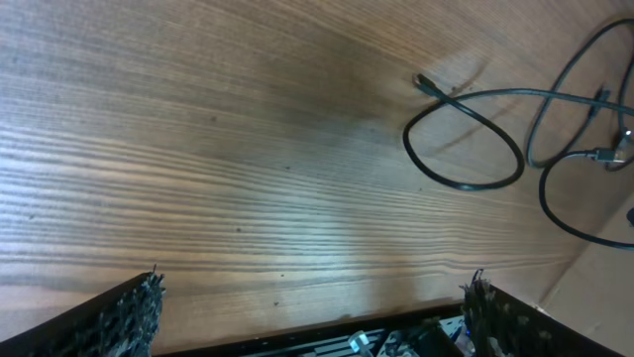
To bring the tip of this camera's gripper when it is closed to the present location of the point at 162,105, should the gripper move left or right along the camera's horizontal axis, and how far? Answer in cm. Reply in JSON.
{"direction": "left", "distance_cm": 10.4}

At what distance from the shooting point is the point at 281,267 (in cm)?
34.8

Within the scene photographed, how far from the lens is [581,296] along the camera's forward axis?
2.567ft

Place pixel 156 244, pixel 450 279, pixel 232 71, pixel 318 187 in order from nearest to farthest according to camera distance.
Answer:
pixel 232 71 → pixel 156 244 → pixel 318 187 → pixel 450 279

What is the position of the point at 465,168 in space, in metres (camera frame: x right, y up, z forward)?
(0.186, 0.014, 0.405)

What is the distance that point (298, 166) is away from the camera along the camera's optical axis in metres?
0.29

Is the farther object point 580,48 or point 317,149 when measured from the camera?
point 580,48

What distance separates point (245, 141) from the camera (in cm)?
25.6

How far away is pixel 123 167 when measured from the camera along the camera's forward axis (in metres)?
0.23

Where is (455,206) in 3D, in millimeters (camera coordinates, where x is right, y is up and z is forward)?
(188, -37, 438)

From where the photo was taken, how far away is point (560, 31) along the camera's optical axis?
0.35 meters

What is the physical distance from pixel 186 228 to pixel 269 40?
167 mm

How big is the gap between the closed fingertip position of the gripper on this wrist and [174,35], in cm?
18.5

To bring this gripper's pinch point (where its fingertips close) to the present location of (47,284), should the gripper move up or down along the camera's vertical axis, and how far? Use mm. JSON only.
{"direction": "down", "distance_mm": 47}

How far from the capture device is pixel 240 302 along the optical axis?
1.141 feet

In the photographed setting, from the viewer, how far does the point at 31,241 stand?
224mm

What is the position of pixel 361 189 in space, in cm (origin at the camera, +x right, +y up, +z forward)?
(4.6, -1.1, 34.2)

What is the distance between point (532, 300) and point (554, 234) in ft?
0.90

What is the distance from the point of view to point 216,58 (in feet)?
0.71

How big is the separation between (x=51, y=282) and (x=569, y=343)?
316 mm

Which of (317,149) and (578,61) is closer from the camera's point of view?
(317,149)

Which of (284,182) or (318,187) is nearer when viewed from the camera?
(284,182)

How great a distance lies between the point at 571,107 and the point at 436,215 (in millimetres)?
245

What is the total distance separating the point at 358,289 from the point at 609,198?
64.4 centimetres

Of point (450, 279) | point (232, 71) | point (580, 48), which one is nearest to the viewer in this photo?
point (232, 71)

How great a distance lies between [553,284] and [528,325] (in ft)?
3.19

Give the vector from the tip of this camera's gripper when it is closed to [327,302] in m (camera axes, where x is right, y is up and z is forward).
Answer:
(0.014, -0.128, 0.325)
